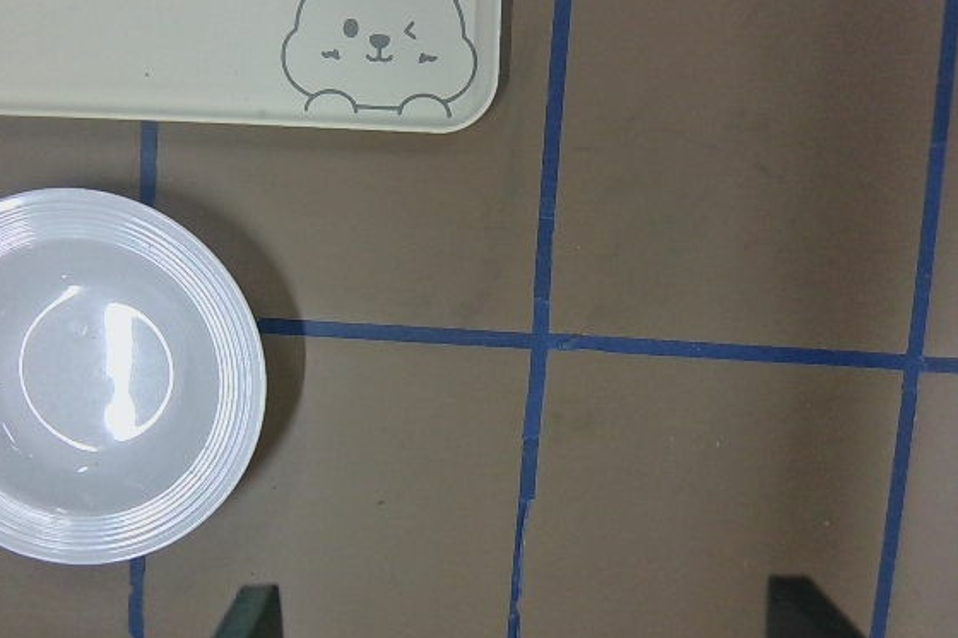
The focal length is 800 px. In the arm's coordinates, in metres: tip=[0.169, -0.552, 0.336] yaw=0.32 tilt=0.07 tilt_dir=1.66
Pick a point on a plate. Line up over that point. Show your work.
Plate: at (89, 375)
Where the gripper would land: (472, 381)
Offset right in the image ~ -0.236 m
Offset up in the image ~ 0.010 m
Image right, in the arm's axes = (cos(yaw), sin(yaw)) = (cos(0.32), sin(0.32)) = (0.949, 0.315)
Image up, in the arm's axes = (-sin(yaw), cos(yaw)) = (-0.315, 0.949)
Move = offset right * image right + offset up * image up = -0.236 * (0.949, 0.315) + 0.010 * (-0.315, 0.949) = (-0.227, -0.065) m
Target = tip + move = (0.169, -0.552) + (-0.227, -0.065) = (-0.058, -0.617) m
Distance to move = sqrt((-0.227)**2 + (-0.065)**2) = 0.236 m
Lined up before the move (within 0.02 m)? 0.236 >= 0.02, so no
